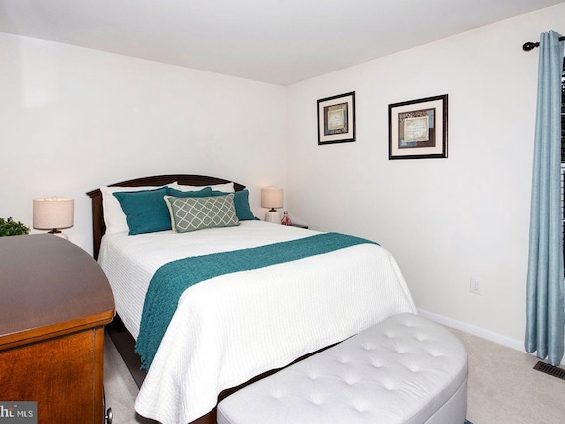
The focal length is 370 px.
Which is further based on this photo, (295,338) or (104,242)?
(104,242)

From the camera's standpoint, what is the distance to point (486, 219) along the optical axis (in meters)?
2.85

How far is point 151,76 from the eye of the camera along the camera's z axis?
363 cm

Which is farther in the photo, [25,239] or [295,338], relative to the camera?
[295,338]

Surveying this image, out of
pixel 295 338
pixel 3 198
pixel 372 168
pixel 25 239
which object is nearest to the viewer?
pixel 25 239

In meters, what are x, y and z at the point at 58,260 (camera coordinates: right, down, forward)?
(-0.71, 0.15, 1.16)

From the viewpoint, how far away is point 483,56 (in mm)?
2796

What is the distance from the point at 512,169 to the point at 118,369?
3.08m

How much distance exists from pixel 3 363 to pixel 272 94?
14.0ft

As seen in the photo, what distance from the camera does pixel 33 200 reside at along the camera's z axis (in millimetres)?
2922

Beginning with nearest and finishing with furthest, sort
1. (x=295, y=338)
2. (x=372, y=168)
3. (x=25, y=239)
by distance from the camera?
(x=25, y=239) → (x=295, y=338) → (x=372, y=168)

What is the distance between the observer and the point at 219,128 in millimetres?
4152

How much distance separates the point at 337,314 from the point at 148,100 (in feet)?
9.19

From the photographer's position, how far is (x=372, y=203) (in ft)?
12.1

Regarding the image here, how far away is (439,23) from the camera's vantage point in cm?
271

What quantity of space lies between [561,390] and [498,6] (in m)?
2.47

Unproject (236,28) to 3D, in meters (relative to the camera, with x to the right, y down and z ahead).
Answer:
(-0.35, -1.40, 2.79)

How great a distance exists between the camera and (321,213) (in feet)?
14.1

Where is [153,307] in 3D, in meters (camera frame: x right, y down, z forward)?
(-0.66, 0.49, 1.88)

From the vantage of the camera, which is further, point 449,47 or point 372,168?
point 372,168

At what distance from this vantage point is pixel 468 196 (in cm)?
295

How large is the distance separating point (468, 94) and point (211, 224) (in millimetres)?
2371

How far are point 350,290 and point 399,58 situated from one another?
2.31 m
